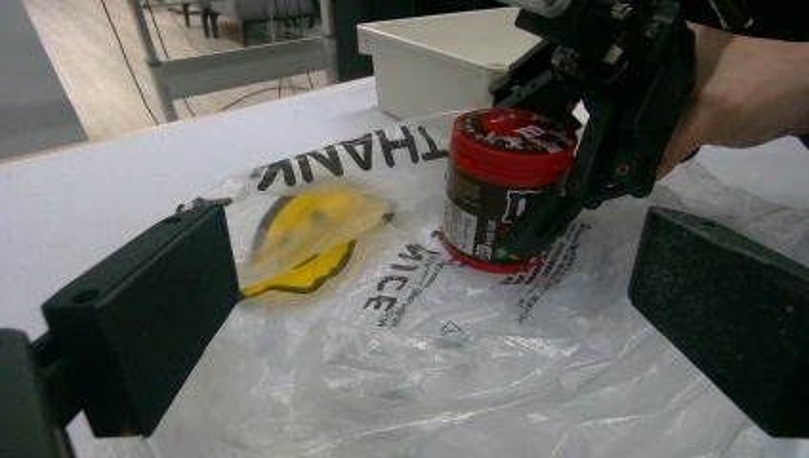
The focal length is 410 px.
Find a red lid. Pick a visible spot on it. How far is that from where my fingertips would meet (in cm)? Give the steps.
Where the fingertips would meet: pixel (442, 252), depth ≈ 11.2 cm
Red lid: pixel (512, 147), depth ≈ 19.2 cm
Ahead = object depth − fingertip depth = 19.2 − 11.2 = 8.0 cm
Right of the fingertips ≈ 4.0 cm
Down from the fingertips ≈ -4.4 cm
Distance = √(ahead² + right² + down²) = √(8.0² + 4.0² + (-4.4)²) = 10.0 cm
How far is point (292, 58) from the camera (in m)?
1.34
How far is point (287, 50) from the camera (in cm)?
131.8
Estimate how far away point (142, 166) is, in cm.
32.7
